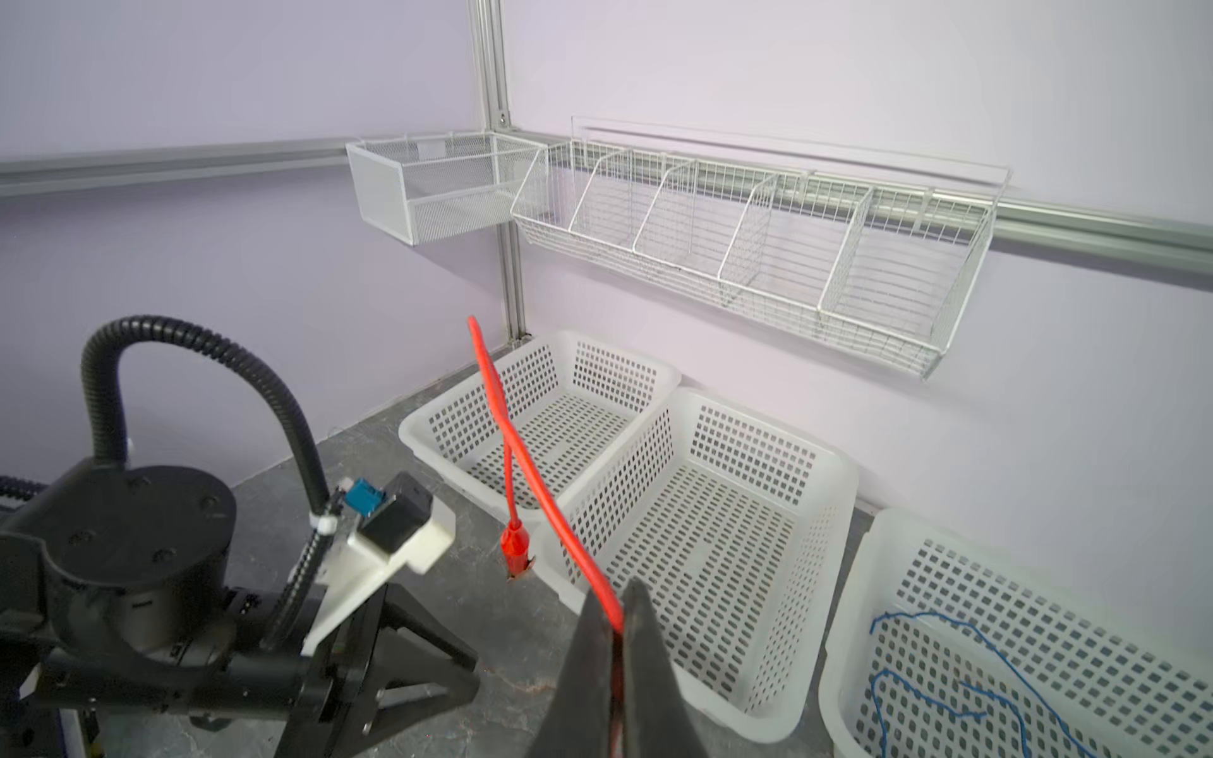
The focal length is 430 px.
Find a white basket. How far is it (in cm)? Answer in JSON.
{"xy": [714, 506], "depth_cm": 58.8}
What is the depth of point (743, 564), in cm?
51.9
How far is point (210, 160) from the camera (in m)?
0.495
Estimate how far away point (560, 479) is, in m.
0.615
